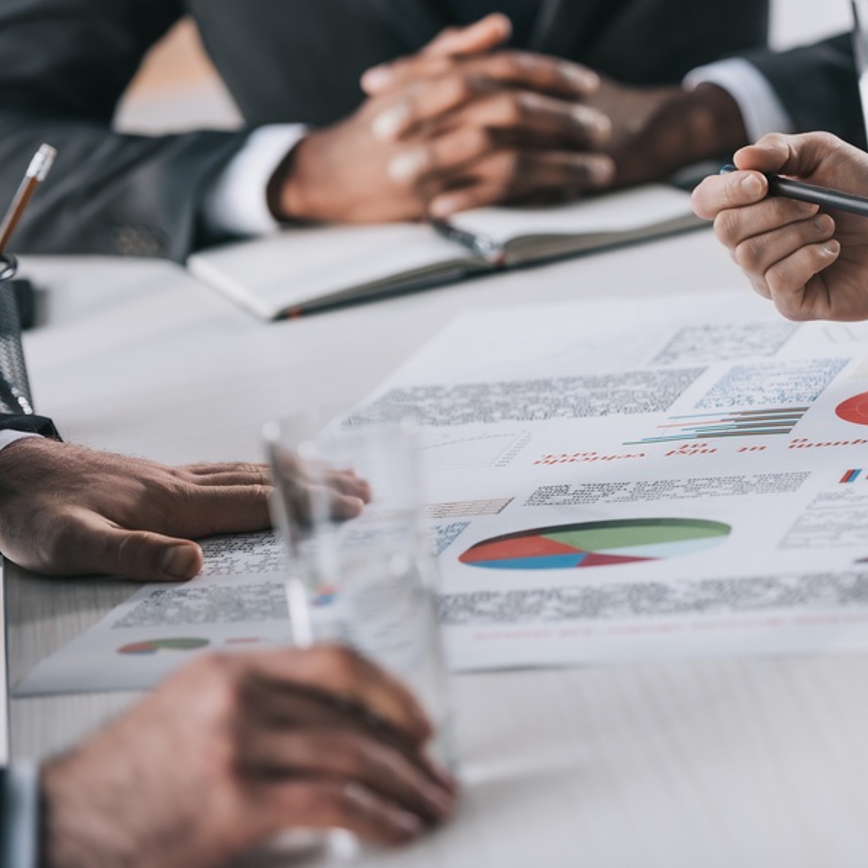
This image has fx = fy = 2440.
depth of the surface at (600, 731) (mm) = 868
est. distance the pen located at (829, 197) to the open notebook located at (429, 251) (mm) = 424
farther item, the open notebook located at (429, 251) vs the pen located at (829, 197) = open notebook
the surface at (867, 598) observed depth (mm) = 921
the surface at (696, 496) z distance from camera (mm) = 1026
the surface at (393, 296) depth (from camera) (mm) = 1418
